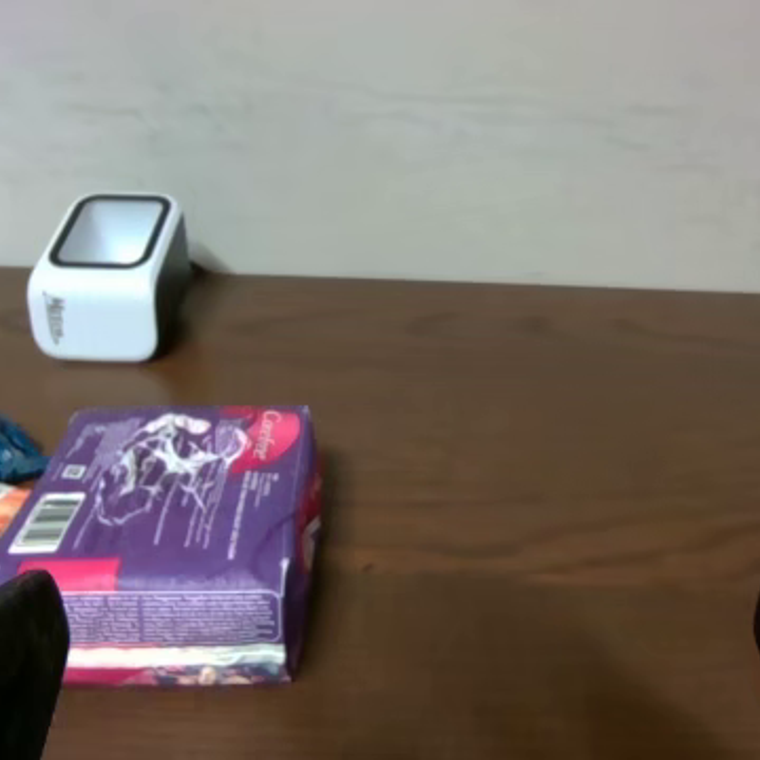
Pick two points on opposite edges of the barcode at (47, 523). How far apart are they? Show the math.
True size ≈ 2.7 cm
Opposite edges: (30, 552), (65, 494)
Size in the image = sqrt((65 - 30)^2 + (552 - 494)^2) = 68 px
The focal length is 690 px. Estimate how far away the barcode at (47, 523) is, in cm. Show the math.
Depth = focal length * true size / size in the image = 690 * 2.7 / 68 = 27.4 cm
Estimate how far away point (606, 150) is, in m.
0.54
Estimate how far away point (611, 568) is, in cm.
32.3
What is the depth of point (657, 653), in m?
0.28
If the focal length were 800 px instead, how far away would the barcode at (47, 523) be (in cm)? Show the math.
Depth = focal length * true size / size in the image = 800 * 2.7 / 68 = 31.8 cm
